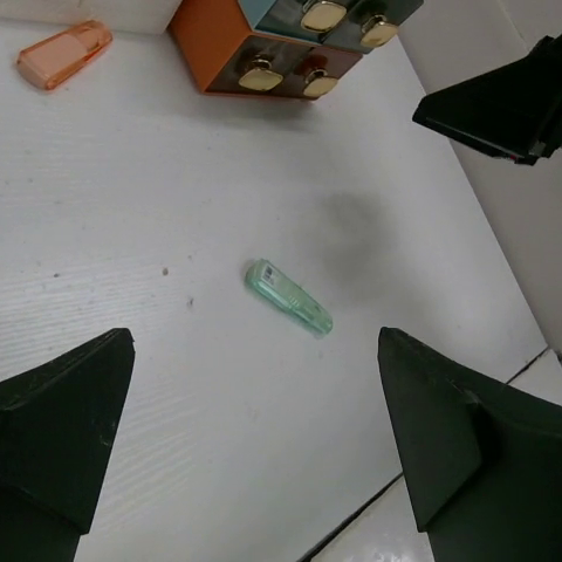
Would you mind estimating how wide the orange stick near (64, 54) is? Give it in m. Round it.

0.03 m

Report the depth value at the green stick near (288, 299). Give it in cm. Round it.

36 cm

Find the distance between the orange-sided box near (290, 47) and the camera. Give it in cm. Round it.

38 cm

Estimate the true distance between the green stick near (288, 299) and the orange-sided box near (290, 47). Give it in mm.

212 mm

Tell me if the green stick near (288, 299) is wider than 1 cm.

yep

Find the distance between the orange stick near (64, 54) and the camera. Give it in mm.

307 mm

